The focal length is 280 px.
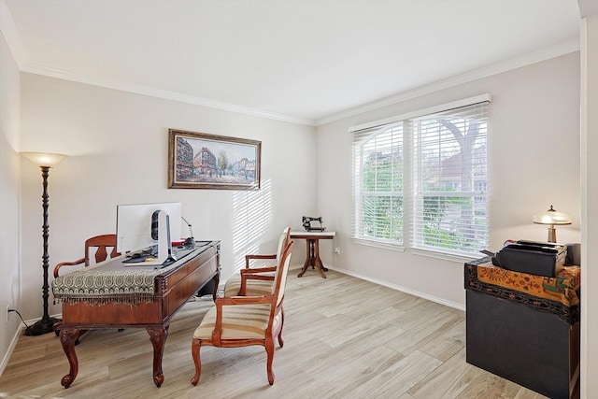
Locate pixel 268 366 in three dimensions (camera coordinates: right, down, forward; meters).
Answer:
(-0.22, 1.20, 2.01)

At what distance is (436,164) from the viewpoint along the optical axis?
3545 mm

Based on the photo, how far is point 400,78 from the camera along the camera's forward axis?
11.0ft

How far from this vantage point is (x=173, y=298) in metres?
2.13

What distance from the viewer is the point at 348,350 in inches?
96.7

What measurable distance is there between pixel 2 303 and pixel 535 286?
13.3ft

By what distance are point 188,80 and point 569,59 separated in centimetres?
387

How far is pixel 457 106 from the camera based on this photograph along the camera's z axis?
327cm

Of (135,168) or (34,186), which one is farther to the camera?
(135,168)

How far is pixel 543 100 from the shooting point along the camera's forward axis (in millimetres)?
2709

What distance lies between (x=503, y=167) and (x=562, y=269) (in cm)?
133

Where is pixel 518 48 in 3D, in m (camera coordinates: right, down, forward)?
(2.06, -1.42, 2.65)

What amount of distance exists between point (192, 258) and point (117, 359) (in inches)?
39.2

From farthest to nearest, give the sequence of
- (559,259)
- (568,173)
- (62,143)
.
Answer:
1. (62,143)
2. (568,173)
3. (559,259)

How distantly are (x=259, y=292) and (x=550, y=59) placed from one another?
3.56 metres

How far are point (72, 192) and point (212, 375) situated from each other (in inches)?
100

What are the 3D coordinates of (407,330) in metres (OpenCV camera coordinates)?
(1.09, 1.31, 2.82)

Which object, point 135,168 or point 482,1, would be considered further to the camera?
point 135,168

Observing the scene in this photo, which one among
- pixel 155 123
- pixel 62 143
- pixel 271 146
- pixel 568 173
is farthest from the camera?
pixel 271 146

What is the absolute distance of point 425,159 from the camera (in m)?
3.67

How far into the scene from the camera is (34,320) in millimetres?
2951

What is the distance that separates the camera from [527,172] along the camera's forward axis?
281 cm
